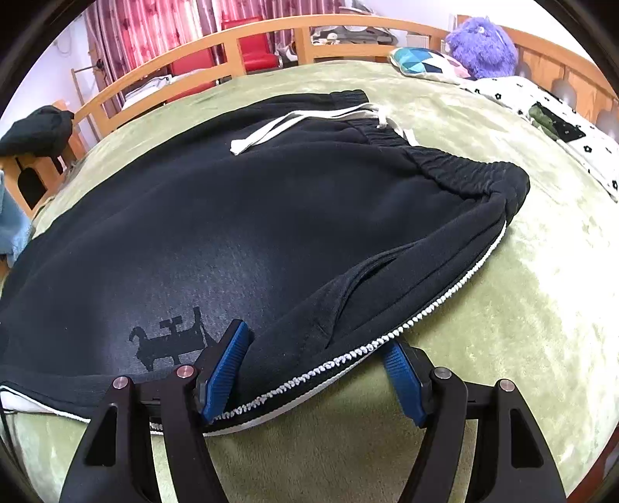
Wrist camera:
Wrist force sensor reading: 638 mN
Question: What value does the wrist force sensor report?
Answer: The wrist force sensor reports 638 mN.

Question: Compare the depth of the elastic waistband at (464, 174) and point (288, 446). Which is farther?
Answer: the elastic waistband at (464, 174)

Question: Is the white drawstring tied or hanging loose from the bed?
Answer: Lying on the garment, not hanging off the bed.

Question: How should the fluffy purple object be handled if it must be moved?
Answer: It should be grasped gently around its soft body so that its fluffy surface is not pulled.

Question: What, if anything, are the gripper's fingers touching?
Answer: The gripper's blue-padded fingers are at the near edge of a black garment with white trim.

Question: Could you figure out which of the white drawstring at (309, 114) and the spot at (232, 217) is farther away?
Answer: the white drawstring

